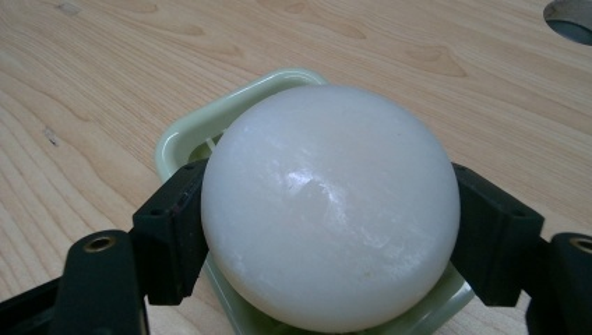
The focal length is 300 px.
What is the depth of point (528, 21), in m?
0.20
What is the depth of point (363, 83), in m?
0.18
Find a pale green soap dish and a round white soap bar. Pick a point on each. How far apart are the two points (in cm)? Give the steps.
Pale green soap dish: pixel (187, 141), depth ≈ 13.4 cm
Round white soap bar: pixel (331, 204), depth ≈ 6.8 cm
Gap across the image ≈ 5.9 cm
Depth gap = 13.4 - 6.8 = 6.6 cm
Straight-line distance = √(gap across the image² + depth gap²) = √(5.9² + 6.6²) = 8.9 cm
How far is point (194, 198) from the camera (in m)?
0.08
